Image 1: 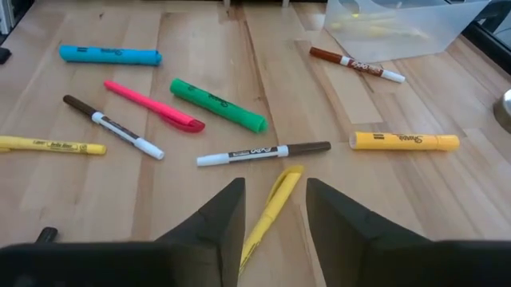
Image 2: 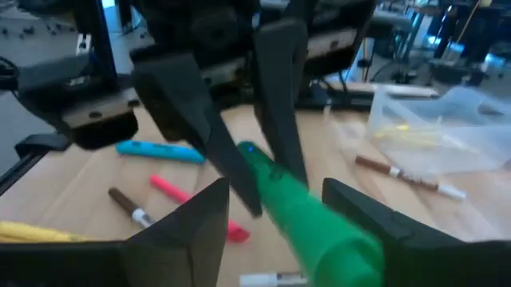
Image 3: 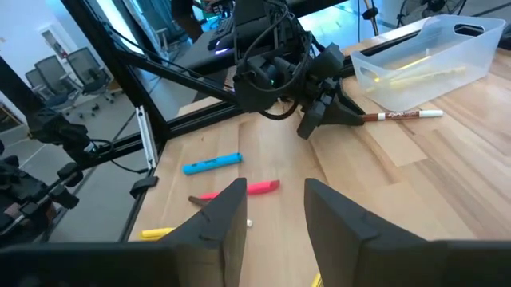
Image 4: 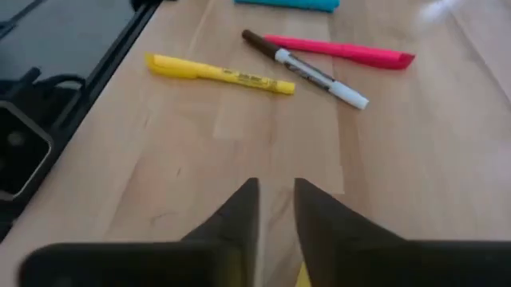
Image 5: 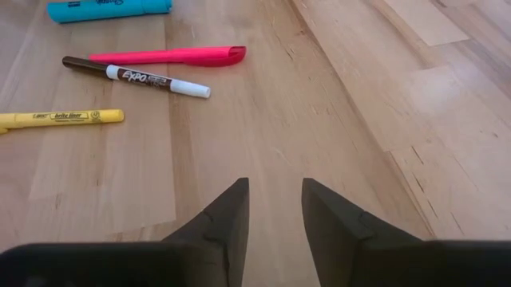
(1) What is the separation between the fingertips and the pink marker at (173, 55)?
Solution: 6.5 inches
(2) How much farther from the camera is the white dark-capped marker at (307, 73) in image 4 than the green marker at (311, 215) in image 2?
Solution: 5.4 inches
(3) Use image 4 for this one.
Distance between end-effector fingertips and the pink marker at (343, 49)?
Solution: 7.0 inches
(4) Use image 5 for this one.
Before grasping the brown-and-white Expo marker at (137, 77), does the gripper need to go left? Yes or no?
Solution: yes
